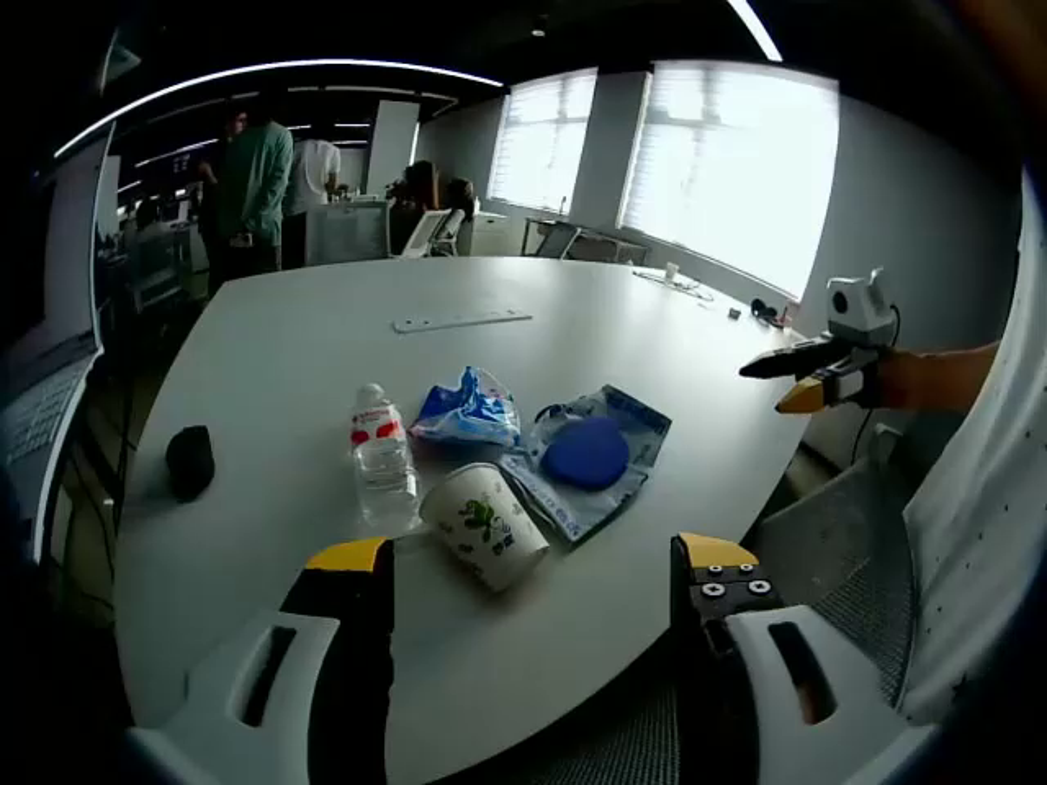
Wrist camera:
Edge to edge, the blue pouch spans 8.3 centimetres.
Straight-line distance, the paper cup at (486, 524) to the table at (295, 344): 47.6 centimetres.
Looking at the paper cup and the table, the one further back is the table.
